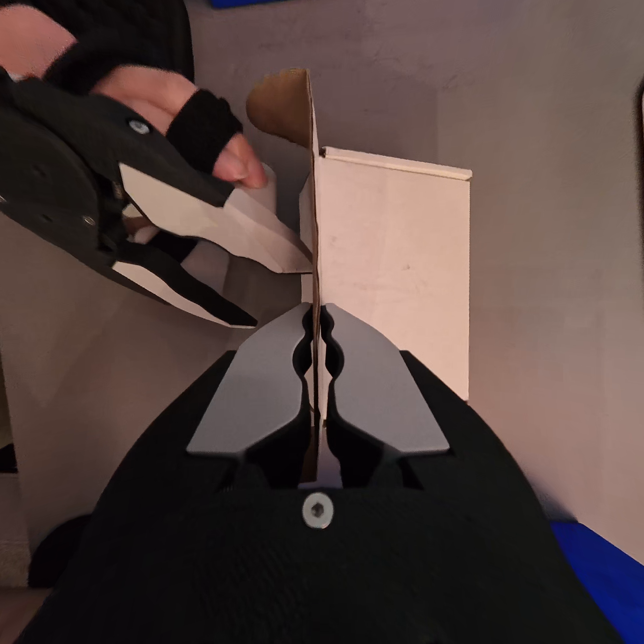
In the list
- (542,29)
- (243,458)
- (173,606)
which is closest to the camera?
(173,606)

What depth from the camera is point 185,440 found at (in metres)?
0.067

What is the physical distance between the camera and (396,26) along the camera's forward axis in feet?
0.719

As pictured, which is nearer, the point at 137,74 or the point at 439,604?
the point at 439,604

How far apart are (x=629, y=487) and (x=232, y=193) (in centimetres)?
38.3

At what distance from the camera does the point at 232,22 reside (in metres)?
0.219

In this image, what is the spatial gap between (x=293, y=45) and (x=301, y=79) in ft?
0.520

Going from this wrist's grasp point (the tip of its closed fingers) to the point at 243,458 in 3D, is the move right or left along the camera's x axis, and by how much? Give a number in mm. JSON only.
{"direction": "left", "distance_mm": 17}

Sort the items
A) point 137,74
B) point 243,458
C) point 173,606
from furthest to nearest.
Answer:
point 137,74 > point 243,458 > point 173,606

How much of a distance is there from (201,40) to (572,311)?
0.381 metres

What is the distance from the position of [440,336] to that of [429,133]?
0.175 m

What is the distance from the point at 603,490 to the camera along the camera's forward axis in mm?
235

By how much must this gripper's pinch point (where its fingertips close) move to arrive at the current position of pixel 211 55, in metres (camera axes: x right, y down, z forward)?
(-0.089, -0.211, 0.075)

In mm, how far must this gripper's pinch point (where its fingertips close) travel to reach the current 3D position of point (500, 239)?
183

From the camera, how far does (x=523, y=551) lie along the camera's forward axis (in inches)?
1.89

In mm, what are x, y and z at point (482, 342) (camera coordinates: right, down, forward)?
(137, 18, 231)

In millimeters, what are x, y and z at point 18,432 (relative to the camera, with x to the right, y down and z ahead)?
(-262, 95, 233)

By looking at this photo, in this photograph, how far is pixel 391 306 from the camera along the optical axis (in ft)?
0.517

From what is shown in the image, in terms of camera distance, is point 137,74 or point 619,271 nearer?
point 137,74

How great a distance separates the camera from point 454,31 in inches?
8.64

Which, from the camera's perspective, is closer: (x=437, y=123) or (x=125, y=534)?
(x=125, y=534)

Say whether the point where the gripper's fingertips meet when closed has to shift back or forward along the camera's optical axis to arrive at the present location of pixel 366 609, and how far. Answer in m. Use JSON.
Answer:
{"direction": "back", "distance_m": 0.106}

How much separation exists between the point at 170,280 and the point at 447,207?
0.173m

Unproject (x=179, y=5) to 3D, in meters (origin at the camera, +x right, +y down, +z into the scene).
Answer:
(-0.110, -0.244, 0.208)

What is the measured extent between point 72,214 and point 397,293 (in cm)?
16.7

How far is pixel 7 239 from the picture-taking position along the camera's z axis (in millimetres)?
226

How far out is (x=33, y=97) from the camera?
0.091m
